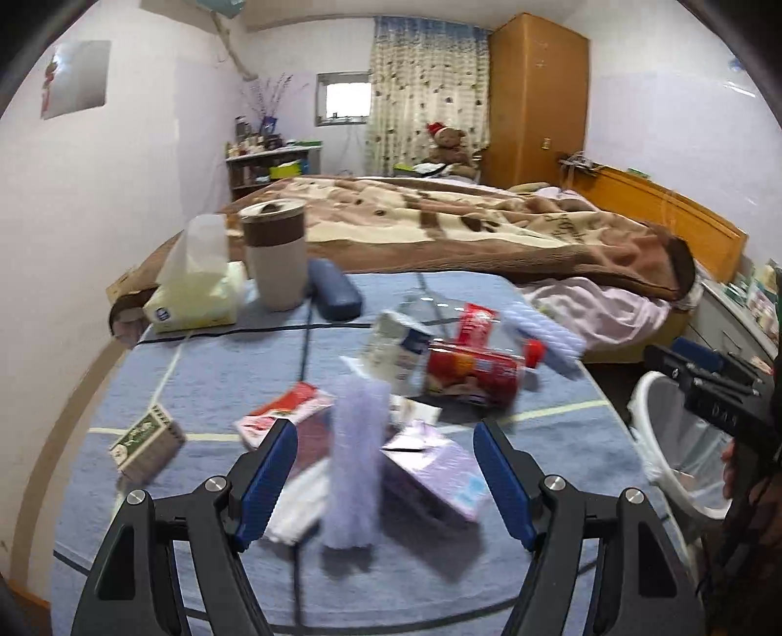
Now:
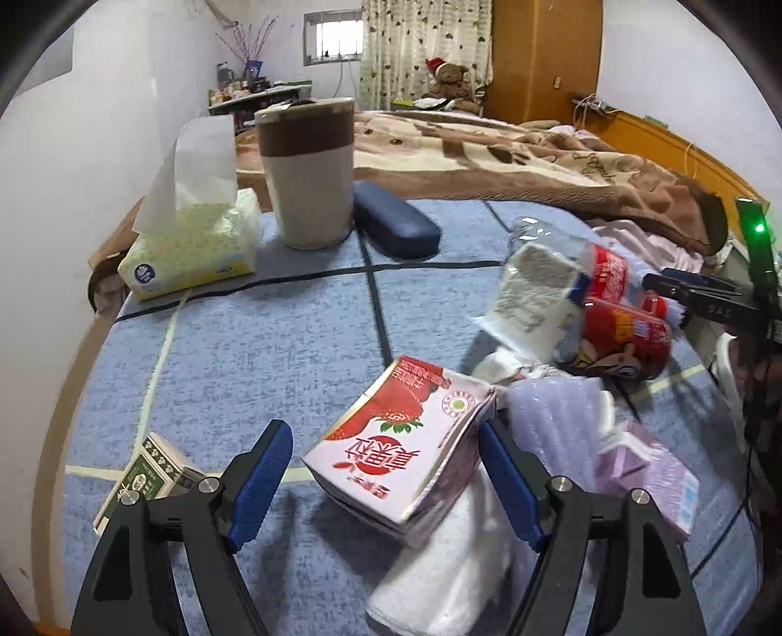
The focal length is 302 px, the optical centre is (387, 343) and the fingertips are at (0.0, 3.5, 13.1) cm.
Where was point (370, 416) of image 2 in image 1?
[271, 408]
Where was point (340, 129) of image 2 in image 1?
[295, 229]
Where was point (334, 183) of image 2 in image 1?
[291, 265]
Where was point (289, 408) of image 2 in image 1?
[238, 403]
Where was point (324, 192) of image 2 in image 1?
[284, 271]
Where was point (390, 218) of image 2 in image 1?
[327, 290]
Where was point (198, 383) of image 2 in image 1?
[189, 386]
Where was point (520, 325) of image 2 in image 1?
[371, 362]
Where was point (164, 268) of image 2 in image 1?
[176, 313]
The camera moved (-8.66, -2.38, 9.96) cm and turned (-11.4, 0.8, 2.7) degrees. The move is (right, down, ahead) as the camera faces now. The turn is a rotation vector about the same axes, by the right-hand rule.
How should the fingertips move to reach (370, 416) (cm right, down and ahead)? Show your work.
Match in image 1: (271, 408)
Lens distortion: too large to triangulate
Estimated depth ~ 11.3 cm
Right of the camera = (x - centre x) * depth / focal length = (370 - 387) * 11.3 / 302 = -0.6 cm
Down from the camera = (y - centre y) * depth / focal length = (416 - 343) * 11.3 / 302 = 2.7 cm
From the fingertips = (right, down, depth) - fingertips = (-0.6, 2.7, 11.3) - (0.0, 3.5, 13.1) = (-0.6, -0.8, -1.8) cm
Between the fingers? maybe
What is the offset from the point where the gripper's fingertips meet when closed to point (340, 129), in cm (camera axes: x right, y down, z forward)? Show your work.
Match in image 1: (295, 229)
Lens distortion: too large to triangulate
Estimated depth ~ 19.4 cm
Right of the camera ~ -3.8 cm
Down from the camera ~ -17.1 cm
From the fingertips = (right, down, depth) - fingertips = (-3.8, -17.1, 19.4) - (0.0, 3.5, 13.1) = (-3.8, -20.6, 6.3) cm
Between the fingers? no
